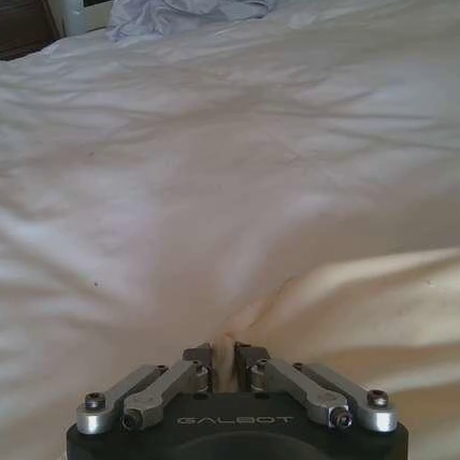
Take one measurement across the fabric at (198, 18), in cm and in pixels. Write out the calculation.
True span ≈ 35.1 cm
Edge pixels: (110, 18), (258, 18)
Apparent span = 258 - 110 = 148 px
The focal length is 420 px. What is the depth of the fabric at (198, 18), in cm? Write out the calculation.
Depth = focal length · true span / apparent span = 420 · 35.1 / 148 = 99.6 cm
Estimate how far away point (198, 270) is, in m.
0.267
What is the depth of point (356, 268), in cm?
23.4
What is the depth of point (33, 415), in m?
0.197
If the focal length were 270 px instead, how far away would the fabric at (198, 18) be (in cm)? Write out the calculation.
Depth = focal length · true span / apparent span = 270 · 35.1 / 148 = 64.0 cm
